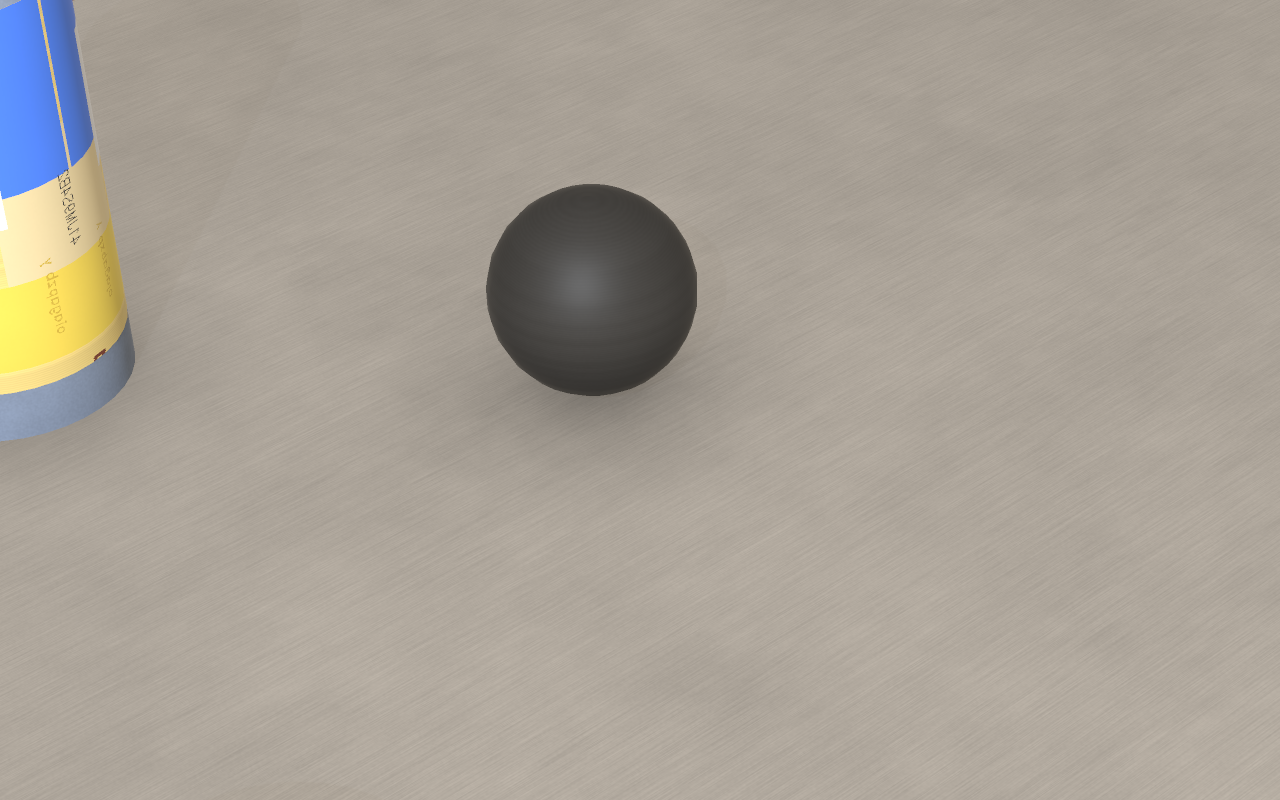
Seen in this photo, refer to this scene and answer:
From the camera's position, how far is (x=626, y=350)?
65.5 cm

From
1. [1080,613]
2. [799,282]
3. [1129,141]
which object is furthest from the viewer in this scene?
[1129,141]

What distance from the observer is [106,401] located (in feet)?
2.261

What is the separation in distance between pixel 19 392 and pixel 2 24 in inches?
4.15

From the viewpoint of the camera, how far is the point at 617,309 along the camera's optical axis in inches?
25.54

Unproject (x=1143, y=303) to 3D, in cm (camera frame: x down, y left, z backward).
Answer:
(-2.7, -14.3, -71.3)

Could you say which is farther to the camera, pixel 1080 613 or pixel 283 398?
pixel 283 398

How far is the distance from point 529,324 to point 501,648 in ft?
0.313

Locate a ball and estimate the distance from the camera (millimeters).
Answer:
[592, 290], 647 millimeters

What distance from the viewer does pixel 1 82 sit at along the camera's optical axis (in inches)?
24.47

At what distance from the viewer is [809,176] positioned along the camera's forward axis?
77.7 cm

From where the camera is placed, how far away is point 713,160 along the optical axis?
0.787 metres

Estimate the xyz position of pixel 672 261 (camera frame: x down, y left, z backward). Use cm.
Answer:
(-3.6, -0.9, -65.8)

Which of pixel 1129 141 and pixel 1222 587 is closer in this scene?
pixel 1222 587

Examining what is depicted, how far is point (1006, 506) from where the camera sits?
0.639 m

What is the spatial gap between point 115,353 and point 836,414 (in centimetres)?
19.7

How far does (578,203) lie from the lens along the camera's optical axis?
658mm

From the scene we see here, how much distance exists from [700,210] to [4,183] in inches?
8.64
